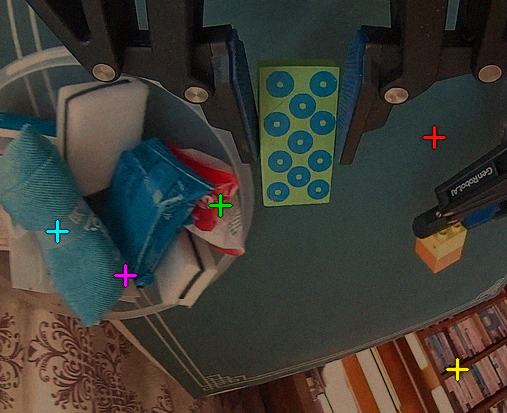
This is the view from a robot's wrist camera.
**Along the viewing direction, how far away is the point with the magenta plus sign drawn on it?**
0.166 m

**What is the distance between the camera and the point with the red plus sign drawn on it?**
0.245 m

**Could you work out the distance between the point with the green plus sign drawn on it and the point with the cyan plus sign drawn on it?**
0.092 m

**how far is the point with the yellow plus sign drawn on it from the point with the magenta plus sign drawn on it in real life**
1.617 m

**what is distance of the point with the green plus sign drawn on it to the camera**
0.177 m

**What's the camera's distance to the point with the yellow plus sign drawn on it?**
1.146 m

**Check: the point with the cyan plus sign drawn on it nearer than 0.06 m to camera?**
no

